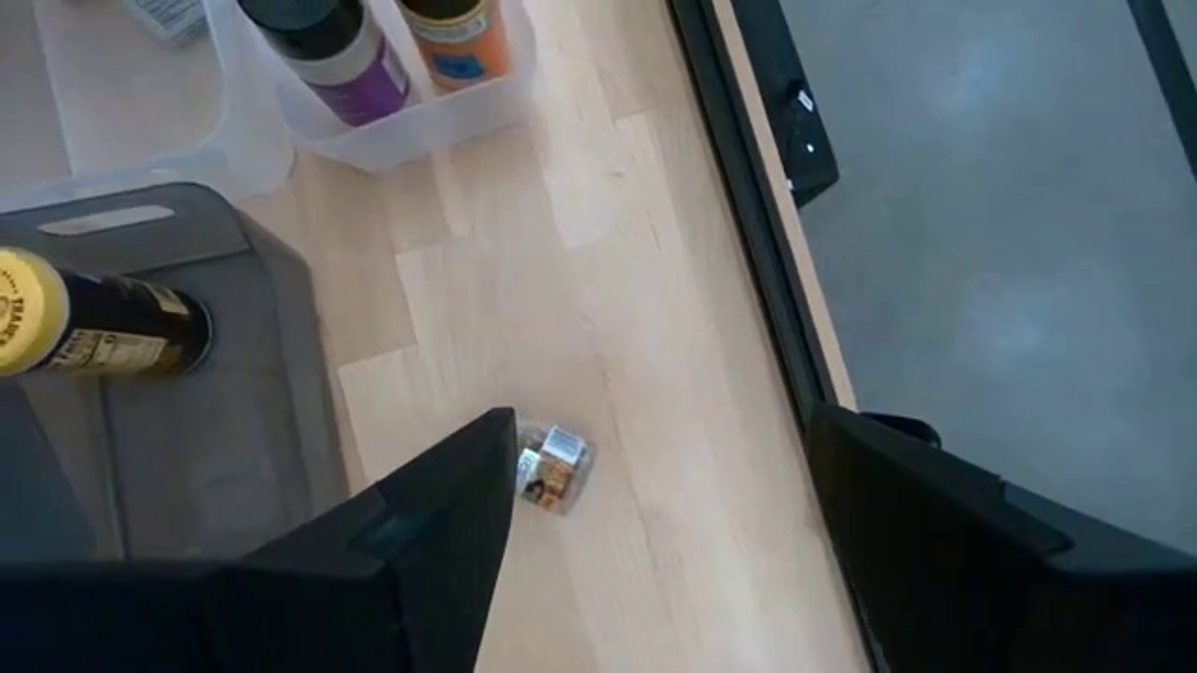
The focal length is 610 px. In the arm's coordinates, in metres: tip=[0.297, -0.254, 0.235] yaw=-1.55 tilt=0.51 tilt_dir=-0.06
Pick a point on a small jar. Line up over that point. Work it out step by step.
Small jar: pixel (552, 468)
Spot straight below the gripper: (593, 432)
Gap right in the picture: about -0.022 m
Gap up in the picture: about -0.018 m
Picture right, in the arm's axes = (cos(yaw), sin(yaw)) = (cos(-1.55), sin(-1.55)) = (0.021, -1.000)
Picture up, in the arm's axes = (-sin(yaw), cos(yaw)) = (1.000, 0.021)
Move = gap right * picture right + gap up * picture up = -0.022 * (0.021, -1.000) + (-0.018) * (1.000, 0.021) = (-0.018, 0.022) m
Target = tip + move = (0.297, -0.254) + (-0.018, 0.022) = (0.279, -0.232) m
Length of the move = sqrt((-0.018)^2 + 0.022^2) = 0.028 m
Lined up already (within 0.02 m)? 0.028 >= 0.02, so no
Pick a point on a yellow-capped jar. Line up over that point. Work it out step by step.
Yellow-capped jar: pixel (94, 326)
Spot straight below the gripper: (593, 432)
Gap right in the picture: about -0.215 m
Gap up in the picture: about 0.044 m
Picture right, in the arm's axes = (cos(yaw), sin(yaw)) = (cos(-1.55), sin(-1.55)) = (0.021, -1.000)
Picture up, in the arm's axes = (-sin(yaw), cos(yaw)) = (1.000, 0.021)
Move = gap right * picture right + gap up * picture up = -0.215 * (0.021, -1.000) + 0.044 * (1.000, 0.021) = (0.039, 0.216) m
Target = tip + move = (0.297, -0.254) + (0.039, 0.216) = (0.336, -0.038) m
Length of the move = sqrt(0.039^2 + 0.216^2) = 0.219 m
Lined up already (within 0.02 m)? 0.219 >= 0.02, so no
